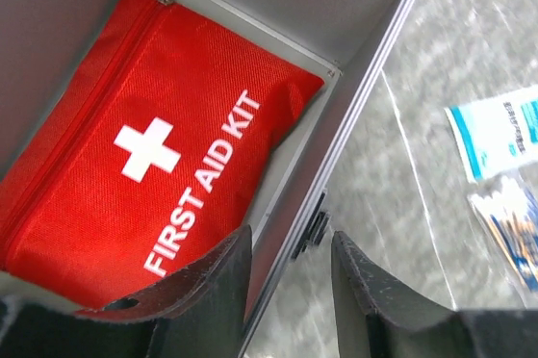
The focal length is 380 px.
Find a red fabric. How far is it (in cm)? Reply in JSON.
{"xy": [82, 225], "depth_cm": 20.6}
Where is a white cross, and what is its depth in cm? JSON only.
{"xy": [146, 147], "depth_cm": 21.4}
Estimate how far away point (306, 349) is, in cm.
25.3
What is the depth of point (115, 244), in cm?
20.8
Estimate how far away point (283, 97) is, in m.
0.233
